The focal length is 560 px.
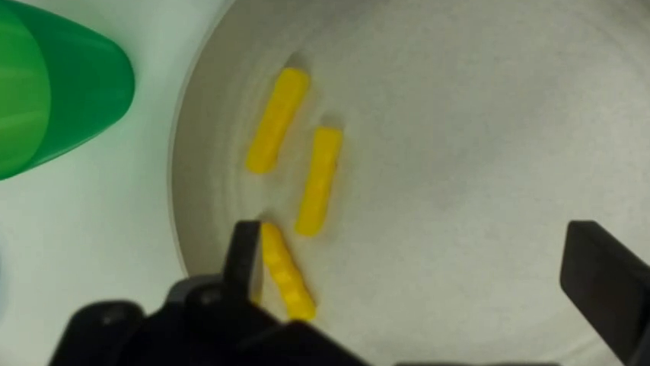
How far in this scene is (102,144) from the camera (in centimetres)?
30.0

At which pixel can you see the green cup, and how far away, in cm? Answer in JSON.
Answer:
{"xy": [17, 84], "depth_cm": 21.4}

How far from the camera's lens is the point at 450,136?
0.821 ft

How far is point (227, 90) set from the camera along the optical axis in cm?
25.7

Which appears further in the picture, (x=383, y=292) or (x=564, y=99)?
(x=383, y=292)

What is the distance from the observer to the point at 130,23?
0.924 feet

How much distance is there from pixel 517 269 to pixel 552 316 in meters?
0.03

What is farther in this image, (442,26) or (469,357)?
(469,357)

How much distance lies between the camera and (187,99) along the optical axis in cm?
24.4

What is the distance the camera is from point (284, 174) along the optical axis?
0.27m

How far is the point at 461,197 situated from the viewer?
0.836 ft

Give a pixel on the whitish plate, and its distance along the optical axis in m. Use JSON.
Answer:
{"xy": [498, 84], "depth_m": 0.241}

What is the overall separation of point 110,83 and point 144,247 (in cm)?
9.5

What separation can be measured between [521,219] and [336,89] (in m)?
0.10

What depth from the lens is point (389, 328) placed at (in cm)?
27.6

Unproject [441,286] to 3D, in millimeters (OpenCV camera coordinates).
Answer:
(54, 48, 265)

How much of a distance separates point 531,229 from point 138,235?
0.20 m

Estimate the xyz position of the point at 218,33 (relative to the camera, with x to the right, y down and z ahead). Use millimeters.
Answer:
(-46, -64, 236)
